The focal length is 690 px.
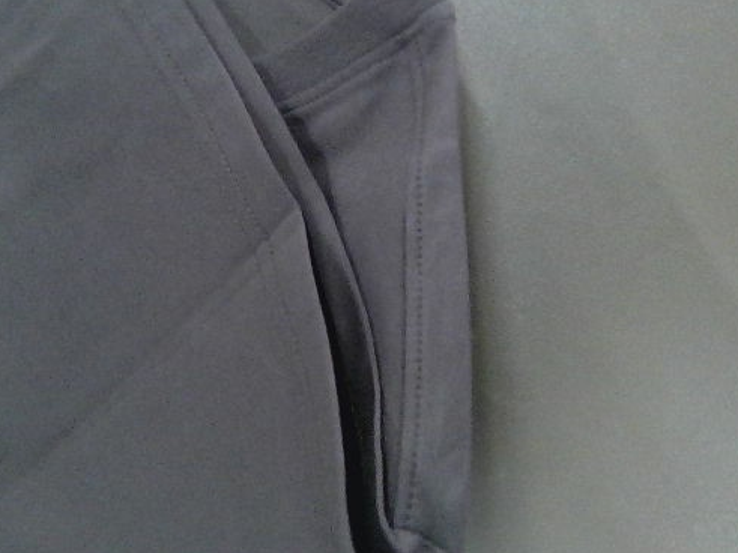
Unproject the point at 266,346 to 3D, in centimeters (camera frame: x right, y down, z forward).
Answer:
(-3.4, 2.3, 22.8)

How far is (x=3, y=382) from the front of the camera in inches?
10.03

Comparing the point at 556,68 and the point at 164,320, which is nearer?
the point at 556,68

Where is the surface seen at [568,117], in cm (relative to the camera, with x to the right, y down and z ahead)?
(5.9, -4.7, 21.0)

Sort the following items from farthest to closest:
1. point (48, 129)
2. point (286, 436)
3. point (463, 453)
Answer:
point (48, 129) > point (286, 436) > point (463, 453)

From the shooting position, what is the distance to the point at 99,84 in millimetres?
252

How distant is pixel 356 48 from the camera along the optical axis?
223 millimetres

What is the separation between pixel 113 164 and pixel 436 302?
12.9cm

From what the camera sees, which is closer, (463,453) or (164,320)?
(463,453)

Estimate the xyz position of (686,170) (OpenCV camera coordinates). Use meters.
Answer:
(0.091, -0.030, 0.205)

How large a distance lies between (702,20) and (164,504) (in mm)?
225

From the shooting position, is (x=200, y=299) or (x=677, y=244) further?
(x=200, y=299)

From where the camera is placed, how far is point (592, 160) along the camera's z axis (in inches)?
8.23

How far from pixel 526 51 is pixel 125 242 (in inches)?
5.87

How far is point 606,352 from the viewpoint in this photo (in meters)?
0.210

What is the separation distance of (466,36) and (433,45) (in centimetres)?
1.0

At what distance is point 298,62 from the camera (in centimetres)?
22.7

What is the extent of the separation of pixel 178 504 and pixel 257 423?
0.041 m

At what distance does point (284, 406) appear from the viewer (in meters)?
0.224

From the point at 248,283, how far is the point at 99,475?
3.45 inches

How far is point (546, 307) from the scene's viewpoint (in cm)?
21.2

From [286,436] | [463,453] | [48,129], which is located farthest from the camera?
[48,129]

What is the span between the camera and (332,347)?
0.221 m
